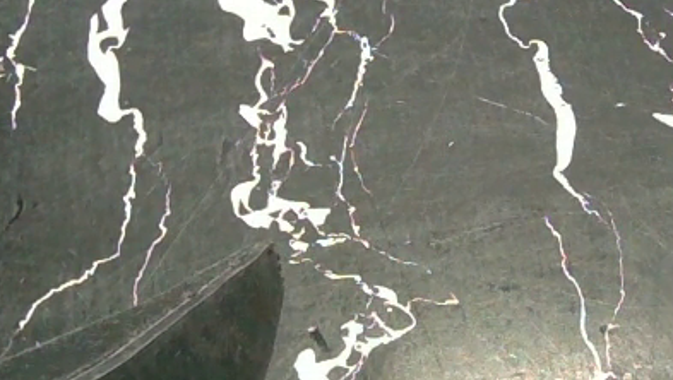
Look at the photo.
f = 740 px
camera to pixel (461, 356) distance pls
(in inches) Reply in plain English. I'd estimate 7.9 inches.
What's the length of the vector from pixel (158, 57) to pixel (88, 319), in inches? Reply in plain English. It's about 3.5 inches.
Could you estimate how far pixel (197, 136) is from the camera, in inches? Reply in plain English. About 9.8 inches.
